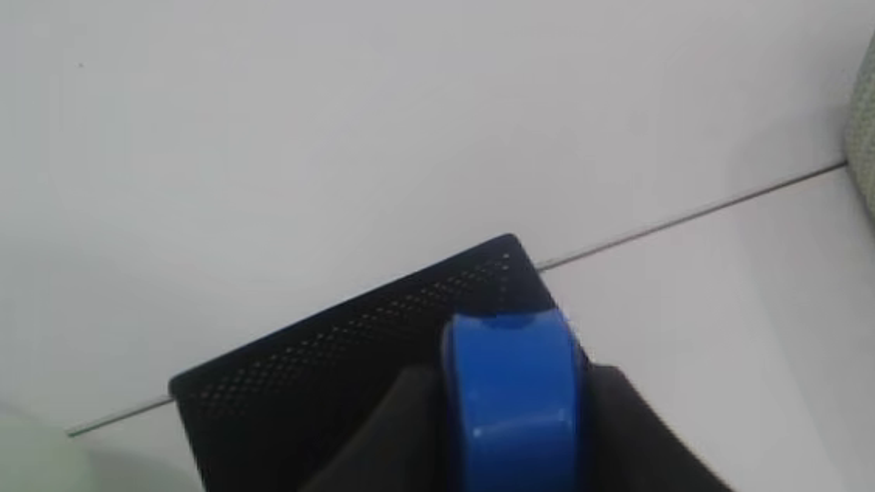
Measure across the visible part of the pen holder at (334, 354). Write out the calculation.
Real span: about 6.8 cm
Edge pixels: (197, 466), (494, 237)
Span in pixels = sqrt((494 - 197)^2 + (466 - 237)^2) = 375 px
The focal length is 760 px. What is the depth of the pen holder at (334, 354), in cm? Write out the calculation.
Depth = focal length * real span / span in pixels = 760 * 6.8 / 375 = 13.8 cm
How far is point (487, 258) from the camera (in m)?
0.154
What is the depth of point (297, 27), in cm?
31.9
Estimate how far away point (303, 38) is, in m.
0.315
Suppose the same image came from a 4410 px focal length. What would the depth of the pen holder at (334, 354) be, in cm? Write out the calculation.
Depth = focal length * real span / span in pixels = 4410 * 6.8 / 375 = 80.0 cm
